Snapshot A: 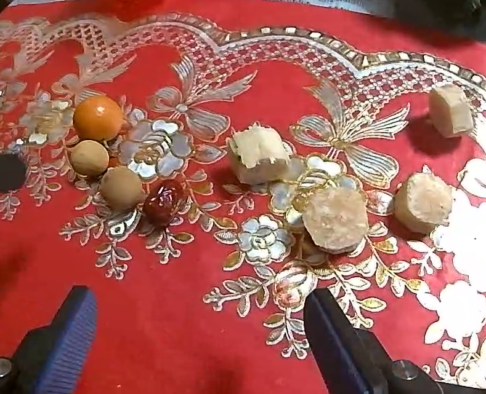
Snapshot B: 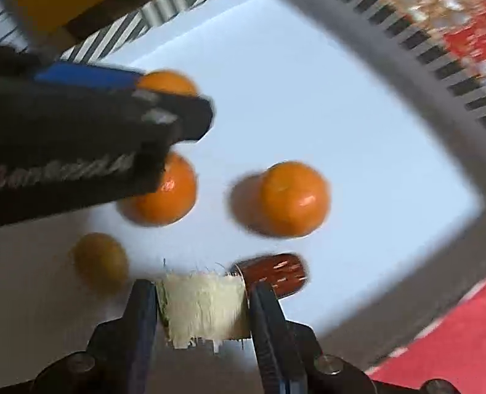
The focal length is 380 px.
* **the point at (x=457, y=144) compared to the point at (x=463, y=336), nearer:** the point at (x=463, y=336)
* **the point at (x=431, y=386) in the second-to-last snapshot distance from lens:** 0.072 m
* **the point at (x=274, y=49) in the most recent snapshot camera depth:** 0.216 m
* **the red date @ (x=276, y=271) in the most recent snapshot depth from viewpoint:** 0.150 m
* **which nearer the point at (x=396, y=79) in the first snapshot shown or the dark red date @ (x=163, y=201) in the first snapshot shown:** the dark red date @ (x=163, y=201) in the first snapshot shown
